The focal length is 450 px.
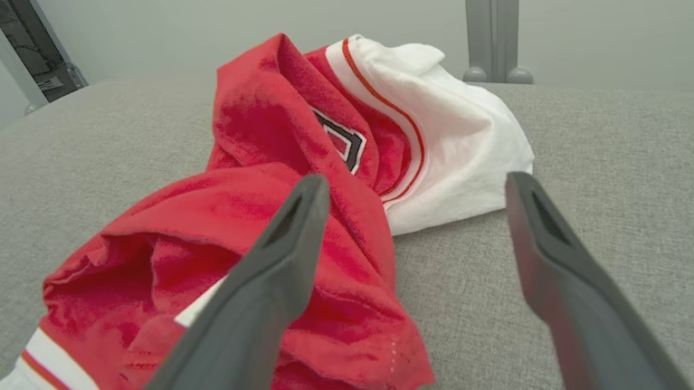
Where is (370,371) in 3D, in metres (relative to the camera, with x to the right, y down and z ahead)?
(0.008, 0.054, 0.142)

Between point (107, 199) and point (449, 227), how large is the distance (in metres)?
0.251

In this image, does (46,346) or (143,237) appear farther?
(46,346)

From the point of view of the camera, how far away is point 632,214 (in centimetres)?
22.9

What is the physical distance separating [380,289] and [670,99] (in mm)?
310

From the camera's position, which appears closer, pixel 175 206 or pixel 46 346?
pixel 175 206

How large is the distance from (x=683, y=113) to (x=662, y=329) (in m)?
0.202

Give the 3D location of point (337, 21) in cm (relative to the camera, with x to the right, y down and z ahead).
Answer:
(-1.7, -29.2, 73.4)

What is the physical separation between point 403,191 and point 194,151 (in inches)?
7.93

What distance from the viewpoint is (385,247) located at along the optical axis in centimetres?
19.7

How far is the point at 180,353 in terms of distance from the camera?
0.223ft

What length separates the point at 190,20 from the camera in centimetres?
87.1

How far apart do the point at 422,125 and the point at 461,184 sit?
1.58 inches

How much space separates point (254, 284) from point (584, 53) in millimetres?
660

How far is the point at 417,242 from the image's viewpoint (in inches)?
9.69

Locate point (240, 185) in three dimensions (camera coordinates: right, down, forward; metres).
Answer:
(-0.046, -0.004, 0.203)

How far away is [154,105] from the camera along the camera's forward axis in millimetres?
471

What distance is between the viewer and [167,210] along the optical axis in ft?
0.661

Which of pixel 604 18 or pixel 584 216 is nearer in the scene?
pixel 584 216

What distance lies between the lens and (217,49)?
88.8 cm

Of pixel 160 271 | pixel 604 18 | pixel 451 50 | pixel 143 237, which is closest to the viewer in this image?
pixel 160 271

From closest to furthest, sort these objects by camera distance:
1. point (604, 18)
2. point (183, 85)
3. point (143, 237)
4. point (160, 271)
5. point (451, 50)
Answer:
point (160, 271), point (143, 237), point (183, 85), point (604, 18), point (451, 50)

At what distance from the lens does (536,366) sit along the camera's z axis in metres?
0.183
